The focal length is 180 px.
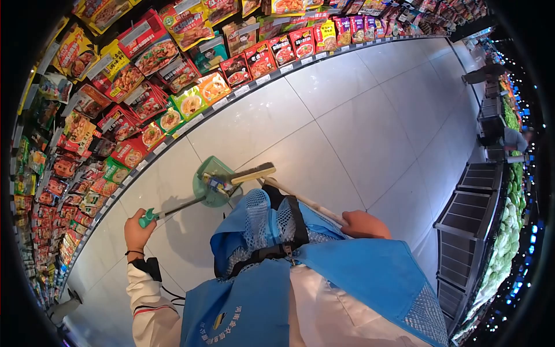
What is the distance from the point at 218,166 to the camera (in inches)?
43.17

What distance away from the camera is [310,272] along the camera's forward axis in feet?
0.604

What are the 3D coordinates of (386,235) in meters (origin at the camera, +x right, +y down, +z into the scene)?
(0.227, 0.119, 0.316)

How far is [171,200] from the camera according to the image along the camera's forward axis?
40.81 inches

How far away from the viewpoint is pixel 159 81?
62.3 centimetres

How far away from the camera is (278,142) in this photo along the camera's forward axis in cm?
117.2

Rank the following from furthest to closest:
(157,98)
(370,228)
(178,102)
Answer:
(178,102) → (157,98) → (370,228)

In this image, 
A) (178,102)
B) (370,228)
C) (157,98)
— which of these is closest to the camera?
(370,228)

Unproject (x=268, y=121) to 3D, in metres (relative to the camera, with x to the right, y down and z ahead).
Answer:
(-0.074, -0.384, 1.139)

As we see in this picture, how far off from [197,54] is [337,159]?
1084mm

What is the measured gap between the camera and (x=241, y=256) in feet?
1.039

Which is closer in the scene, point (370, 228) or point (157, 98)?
point (370, 228)

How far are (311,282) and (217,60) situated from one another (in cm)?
96.4

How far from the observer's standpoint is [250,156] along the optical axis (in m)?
1.156

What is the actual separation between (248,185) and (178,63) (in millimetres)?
790

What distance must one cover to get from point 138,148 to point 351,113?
1491mm

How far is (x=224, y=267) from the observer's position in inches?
12.93

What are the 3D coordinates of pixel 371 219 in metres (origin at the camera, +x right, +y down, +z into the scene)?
(0.203, 0.088, 0.353)

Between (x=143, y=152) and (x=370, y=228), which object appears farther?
(x=143, y=152)

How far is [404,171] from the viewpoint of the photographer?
50.69 inches

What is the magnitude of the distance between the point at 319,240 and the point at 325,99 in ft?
3.793

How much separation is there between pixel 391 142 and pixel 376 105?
336 mm
